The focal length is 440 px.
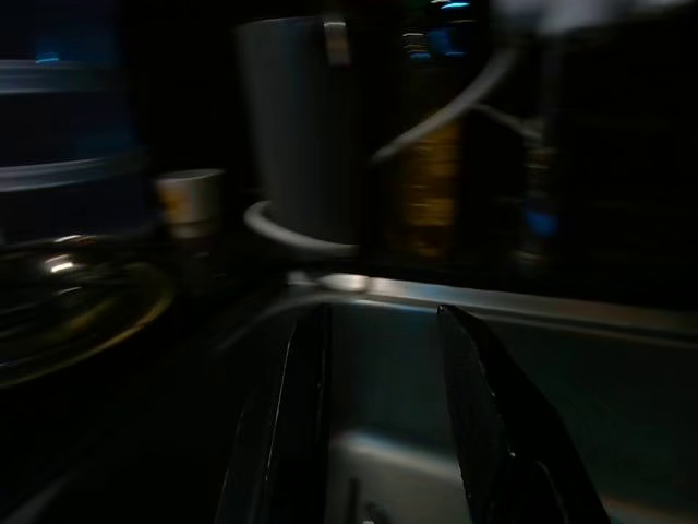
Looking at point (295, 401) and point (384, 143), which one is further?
point (384, 143)

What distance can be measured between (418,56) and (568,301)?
10.33 inches

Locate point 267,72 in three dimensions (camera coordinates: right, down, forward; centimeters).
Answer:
(-7.4, -16.7, 40.1)

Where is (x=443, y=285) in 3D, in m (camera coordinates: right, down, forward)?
(0.092, 0.029, 0.428)

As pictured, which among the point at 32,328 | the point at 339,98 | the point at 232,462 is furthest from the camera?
the point at 339,98

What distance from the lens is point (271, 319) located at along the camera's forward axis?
430 millimetres

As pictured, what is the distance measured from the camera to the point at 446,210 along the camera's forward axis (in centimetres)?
46.0

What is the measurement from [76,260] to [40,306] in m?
0.077

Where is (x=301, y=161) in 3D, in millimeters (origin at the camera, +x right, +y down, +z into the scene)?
(-46, -93, 433)

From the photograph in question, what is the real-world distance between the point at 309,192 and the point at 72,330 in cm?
23.8

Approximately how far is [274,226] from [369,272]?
10.8cm

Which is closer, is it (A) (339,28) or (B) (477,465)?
(B) (477,465)

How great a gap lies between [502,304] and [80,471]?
34.0 centimetres

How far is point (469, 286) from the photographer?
421 mm

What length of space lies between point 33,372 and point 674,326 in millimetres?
456

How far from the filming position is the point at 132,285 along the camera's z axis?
358 millimetres

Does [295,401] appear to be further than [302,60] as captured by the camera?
No

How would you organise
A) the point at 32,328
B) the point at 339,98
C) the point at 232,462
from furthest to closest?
the point at 339,98, the point at 32,328, the point at 232,462

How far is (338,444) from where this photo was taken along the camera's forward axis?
19.04 inches

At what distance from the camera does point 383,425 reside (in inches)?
18.55

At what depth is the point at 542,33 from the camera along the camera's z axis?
0.263m

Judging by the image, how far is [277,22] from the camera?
0.376 metres

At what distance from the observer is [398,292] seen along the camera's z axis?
1.438ft
